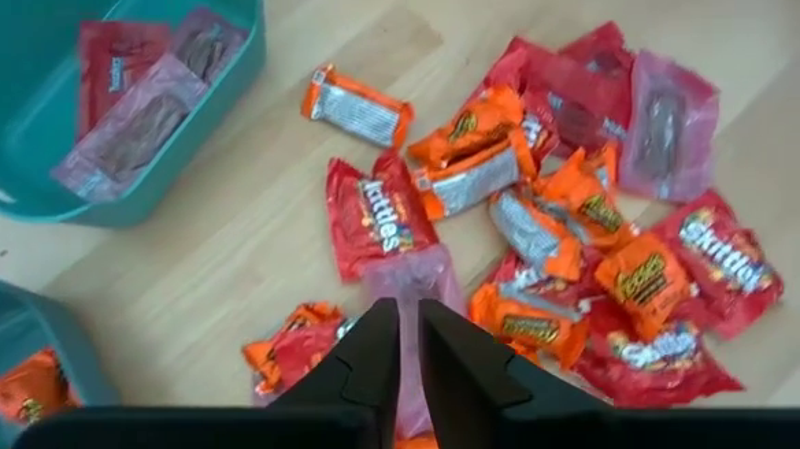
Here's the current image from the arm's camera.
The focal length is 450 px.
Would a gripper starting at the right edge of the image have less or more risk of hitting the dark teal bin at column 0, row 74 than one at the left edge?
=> less
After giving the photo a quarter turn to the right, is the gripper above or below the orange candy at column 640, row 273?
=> above
